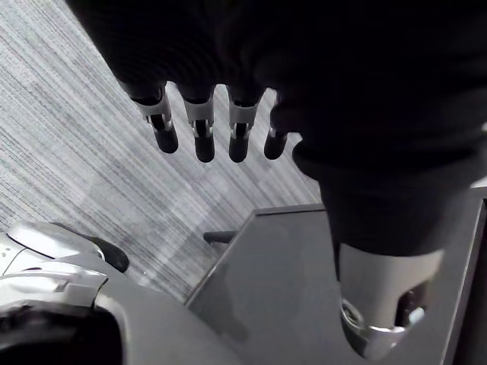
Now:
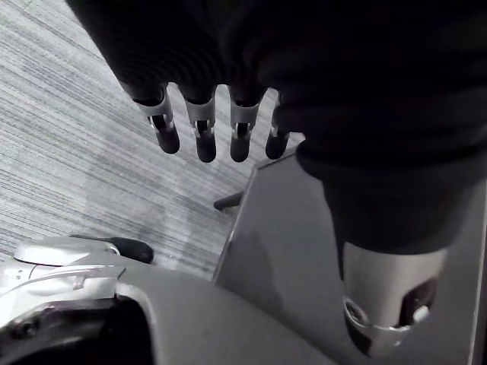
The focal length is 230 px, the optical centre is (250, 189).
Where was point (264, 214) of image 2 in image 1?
[253, 259]
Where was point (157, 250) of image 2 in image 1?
[133, 263]
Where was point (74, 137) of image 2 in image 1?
[96, 133]
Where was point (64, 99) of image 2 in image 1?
[100, 98]
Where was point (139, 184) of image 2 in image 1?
[140, 193]
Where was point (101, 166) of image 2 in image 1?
[111, 166]
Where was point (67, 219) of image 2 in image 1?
[58, 206]
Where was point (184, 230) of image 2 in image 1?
[166, 251]
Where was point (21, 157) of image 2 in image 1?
[40, 136]
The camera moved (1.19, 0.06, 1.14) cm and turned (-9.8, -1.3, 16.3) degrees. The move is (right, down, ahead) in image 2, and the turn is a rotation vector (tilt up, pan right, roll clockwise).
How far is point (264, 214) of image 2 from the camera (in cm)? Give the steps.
Same point in image 1: (253, 259)
Lens distortion: small
Without the rotation = (253, 259) rotated by (9.8, 1.3, -16.3) degrees = (271, 214)
Disparity in x = 271 - 264 = 7 px, too small to triangulate
Depth ~ 35.1 cm
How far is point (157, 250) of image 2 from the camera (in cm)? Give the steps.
Same point in image 1: (133, 263)
Lens distortion: small
Without the rotation = (133, 263) rotated by (9.8, 1.3, -16.3) degrees = (163, 248)
Disparity in x = 163 - 157 = 6 px, too small to triangulate
Depth ~ 59.4 cm
